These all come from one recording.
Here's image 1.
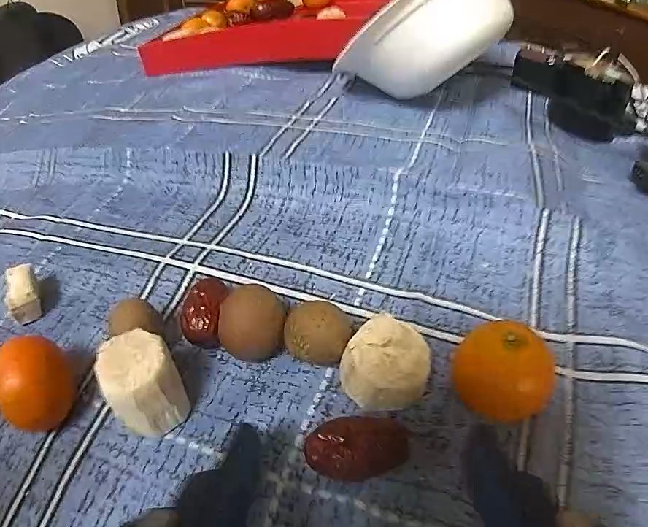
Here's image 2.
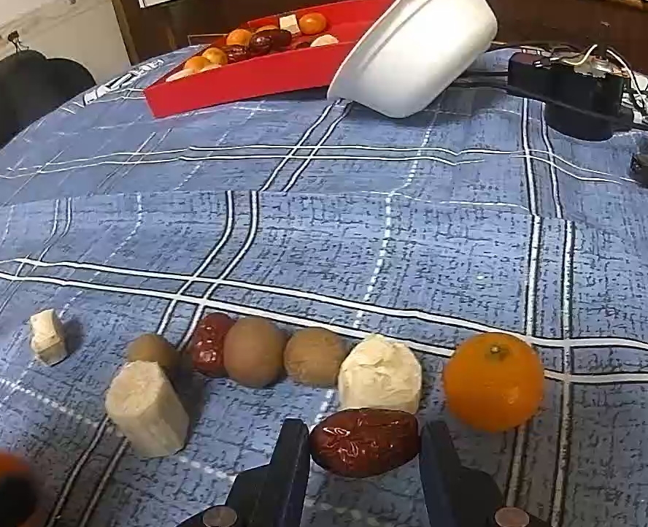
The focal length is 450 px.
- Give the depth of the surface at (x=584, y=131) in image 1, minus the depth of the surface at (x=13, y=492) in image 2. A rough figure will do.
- 17 cm
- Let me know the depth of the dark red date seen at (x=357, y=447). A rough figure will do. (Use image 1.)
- 12 cm
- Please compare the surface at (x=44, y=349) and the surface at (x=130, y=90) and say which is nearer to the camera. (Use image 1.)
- The surface at (x=44, y=349)
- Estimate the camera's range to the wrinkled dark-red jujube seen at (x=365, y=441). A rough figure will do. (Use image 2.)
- 11 cm
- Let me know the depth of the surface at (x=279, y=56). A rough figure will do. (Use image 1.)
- 35 cm
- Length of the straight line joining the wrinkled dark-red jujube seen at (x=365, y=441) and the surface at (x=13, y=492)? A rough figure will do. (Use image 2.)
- 12 cm
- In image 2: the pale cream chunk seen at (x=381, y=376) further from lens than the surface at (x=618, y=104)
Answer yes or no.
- No
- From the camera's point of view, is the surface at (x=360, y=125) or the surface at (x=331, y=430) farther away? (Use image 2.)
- The surface at (x=360, y=125)
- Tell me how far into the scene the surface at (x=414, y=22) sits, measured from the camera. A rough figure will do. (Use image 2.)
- 24 cm
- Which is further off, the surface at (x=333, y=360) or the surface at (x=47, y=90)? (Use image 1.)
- The surface at (x=47, y=90)
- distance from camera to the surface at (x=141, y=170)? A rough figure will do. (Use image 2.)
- 33 cm
